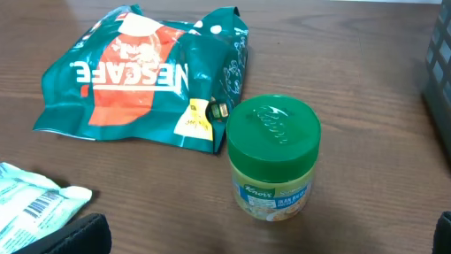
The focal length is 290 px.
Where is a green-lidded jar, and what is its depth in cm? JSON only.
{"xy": [273, 157], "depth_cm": 18.1}
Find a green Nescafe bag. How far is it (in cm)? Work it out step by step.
Location: (143, 75)
Opposite edges: (55, 62), (241, 83)
Size in the image = √((241 - 55)² + (83 - 62)²) = 187 px
True size ≈ 19.8 cm
Depth = focal length × true size / size in the image = 290 × 19.8 / 187 = 30.7 cm
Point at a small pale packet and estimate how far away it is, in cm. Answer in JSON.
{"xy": [10, 209], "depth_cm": 21.3}
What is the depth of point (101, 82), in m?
0.293
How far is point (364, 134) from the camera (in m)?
0.302
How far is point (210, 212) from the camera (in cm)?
24.5
